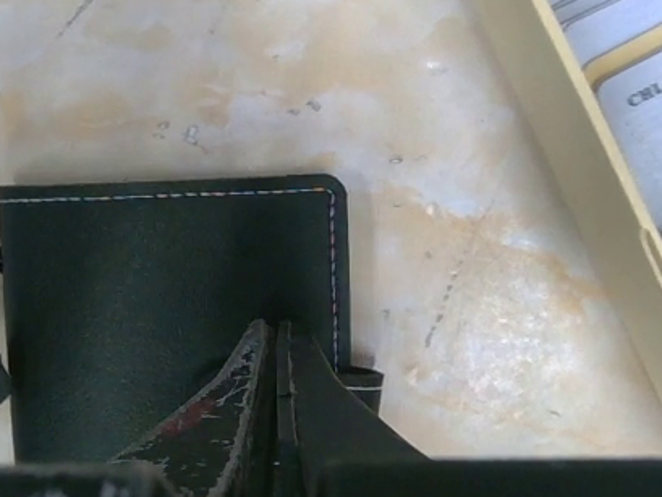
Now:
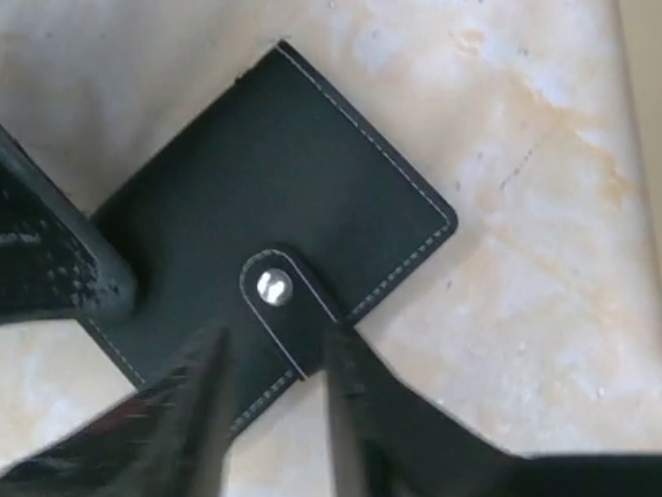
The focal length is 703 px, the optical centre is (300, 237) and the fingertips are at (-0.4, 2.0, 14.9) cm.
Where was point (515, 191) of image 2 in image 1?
[446, 342]
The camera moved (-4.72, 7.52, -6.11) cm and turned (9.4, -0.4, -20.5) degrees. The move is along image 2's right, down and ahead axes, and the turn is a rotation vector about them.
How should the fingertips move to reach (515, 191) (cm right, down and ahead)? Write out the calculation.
In image 1: (446, 342)
Lens distortion: small
With the camera's turn undone = (446, 342) rotated by (-9.4, 0.4, 20.5) degrees = (388, 510)
Disparity in y = 510 − 191 = 319 px
Pixels from centre = 510 − 237 = 273 px
Depth = (focal length × move down − pixels from centre × move ahead) / disparity = (703 × 7.52 − 273 × (-6.11)) / 319 = (5286.56 − (-1668.03)) / 319 = 6954.59 / 319 = 21.8 cm
Right of the camera = (x − centre x) × depth / focal length = (515 − 300) × 21.8 / 703 = 6.7 cm
Down from the camera = (y − centre y) × depth / focal length = (191 − 237) × 21.8 / 703 = -1.4 cm
From the fingertips = (right, down, depth) − fingertips = (6.7, -1.4, 21.8) − (-0.4, 2.0, 14.9) = (7.1, -3.4, 6.9) cm
If I closed now, would that point be between the fingertips? no
